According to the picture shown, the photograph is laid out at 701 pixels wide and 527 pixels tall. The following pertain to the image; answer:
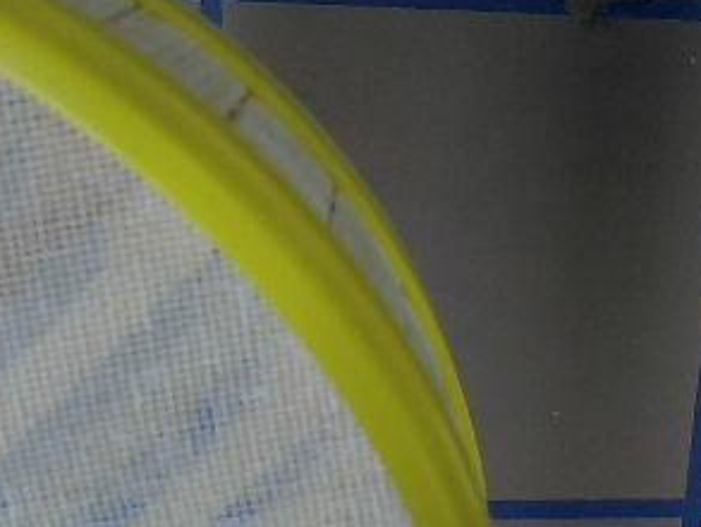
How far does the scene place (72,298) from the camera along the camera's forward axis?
148 millimetres

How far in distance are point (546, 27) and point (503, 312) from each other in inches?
5.07

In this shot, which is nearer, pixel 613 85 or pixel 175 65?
pixel 175 65

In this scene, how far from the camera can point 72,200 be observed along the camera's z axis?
14.4 cm

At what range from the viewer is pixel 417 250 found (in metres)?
0.494

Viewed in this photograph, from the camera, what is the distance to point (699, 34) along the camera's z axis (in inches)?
18.75

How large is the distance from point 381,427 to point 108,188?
0.052 m

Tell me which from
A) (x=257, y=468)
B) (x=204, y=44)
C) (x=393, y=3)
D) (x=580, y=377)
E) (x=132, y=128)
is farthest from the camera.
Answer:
(x=580, y=377)

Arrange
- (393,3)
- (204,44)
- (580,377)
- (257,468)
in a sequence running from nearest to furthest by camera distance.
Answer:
(204,44) < (257,468) < (393,3) < (580,377)

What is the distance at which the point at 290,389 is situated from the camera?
15.0 cm

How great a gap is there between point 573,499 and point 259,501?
399mm

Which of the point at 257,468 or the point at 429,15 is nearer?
the point at 257,468

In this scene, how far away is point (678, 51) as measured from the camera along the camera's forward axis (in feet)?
1.567

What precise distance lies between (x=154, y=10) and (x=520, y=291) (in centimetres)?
39.4

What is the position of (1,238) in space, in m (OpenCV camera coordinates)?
(-0.045, -0.003, 0.146)

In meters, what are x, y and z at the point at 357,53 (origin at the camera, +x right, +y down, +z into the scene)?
(0.003, -0.090, 0.472)

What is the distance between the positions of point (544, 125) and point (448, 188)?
5.0 cm

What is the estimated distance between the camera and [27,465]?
0.156 metres

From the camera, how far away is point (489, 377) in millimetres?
512

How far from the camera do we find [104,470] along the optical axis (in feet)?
0.512

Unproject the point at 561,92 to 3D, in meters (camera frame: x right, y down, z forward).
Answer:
(0.092, -0.075, 0.480)

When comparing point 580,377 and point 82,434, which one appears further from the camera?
point 580,377

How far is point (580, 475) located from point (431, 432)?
432 mm
